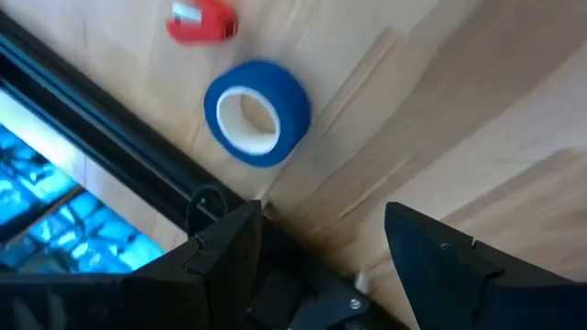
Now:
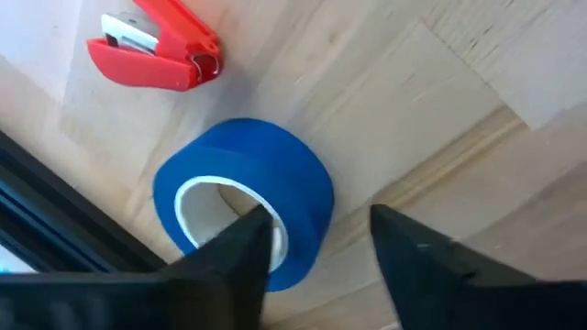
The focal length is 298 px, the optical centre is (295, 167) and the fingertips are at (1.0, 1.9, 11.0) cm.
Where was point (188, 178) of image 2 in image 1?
[224, 90]
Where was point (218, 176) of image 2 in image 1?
[238, 88]
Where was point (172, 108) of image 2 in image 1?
[211, 61]
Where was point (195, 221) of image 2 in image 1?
[230, 123]
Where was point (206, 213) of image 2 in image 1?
[234, 118]
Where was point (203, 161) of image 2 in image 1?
[231, 81]
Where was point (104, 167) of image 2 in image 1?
[172, 107]
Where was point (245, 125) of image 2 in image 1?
[252, 62]
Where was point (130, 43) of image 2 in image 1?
[188, 20]
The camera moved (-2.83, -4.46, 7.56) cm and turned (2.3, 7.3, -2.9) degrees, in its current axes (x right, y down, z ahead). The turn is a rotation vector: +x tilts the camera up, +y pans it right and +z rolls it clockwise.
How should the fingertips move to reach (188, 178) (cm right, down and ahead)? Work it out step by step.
Match in image 1: (224, 90)
Lens distortion: small
Corrected for the turn = (224, 90) rotated by (-2.3, -7.3, 2.9) degrees = (187, 95)
Shift in y = 95 - 178 = -83 px
Pixels from centre = 95 - 167 = -72 px
Depth = (focal length * move down - pixels from centre * move ahead) / shift = (298 * (-4.46) - (-72) * 7.56) / (-83) = (-1329.08 - (-544.32)) / (-83) = -784.76 / (-83) = 9.5 cm
Right of the camera = (x - centre x) * depth / focal length = (188 - 295) * 9.5 / 298 = -3.4 cm
Down from the camera = (y - centre y) * depth / focal length = (178 - 167) * 9.5 / 298 = 0.4 cm
From the fingertips = (right, down, depth) - fingertips = (-3.4, 0.4, 9.5) - (1.0, 1.9, 11.0) = (-4.4, -1.5, -1.5) cm
If I closed now, would that point be between the fingertips? no
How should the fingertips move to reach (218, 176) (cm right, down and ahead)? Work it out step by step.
Match in image 1: (238, 88)
Lens distortion: small
Corrected for the turn = (238, 88) rotated by (-2.3, -7.3, 2.9) degrees = (202, 95)
Shift in y = 95 - 176 = -81 px
Pixels from centre = 95 - 167 = -72 px
Depth = (focal length * move down - pixels from centre * move ahead) / shift = (298 * (-4.46) - (-72) * 7.56) / (-81) = (-1329.08 - (-544.32)) / (-81) = -784.76 / (-81) = 9.7 cm
Right of the camera = (x - centre x) * depth / focal length = (218 - 295) * 9.7 / 298 = -2.5 cm
Down from the camera = (y - centre y) * depth / focal length = (176 - 167) * 9.7 / 298 = 0.3 cm
From the fingertips = (right, down, depth) - fingertips = (-2.5, 0.3, 9.7) - (1.0, 1.9, 11.0) = (-3.5, -1.6, -1.3) cm
If I closed now, would that point be between the fingertips? no
